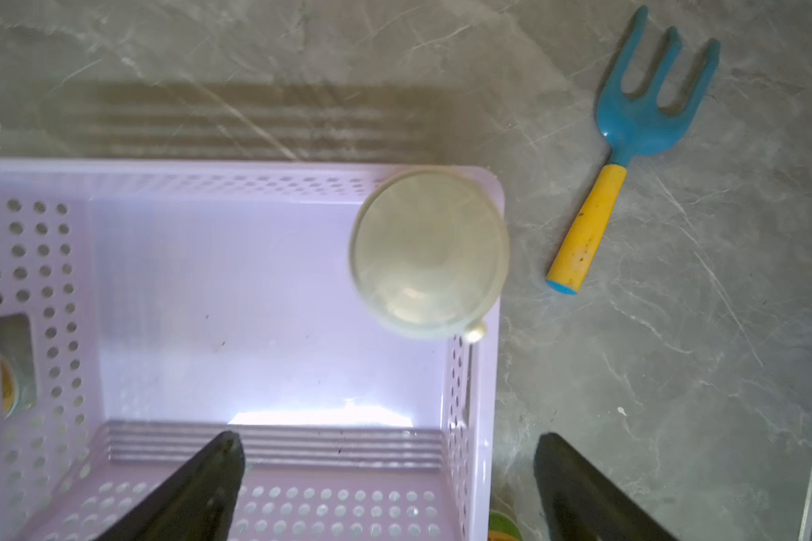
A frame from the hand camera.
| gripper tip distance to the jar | 7 cm |
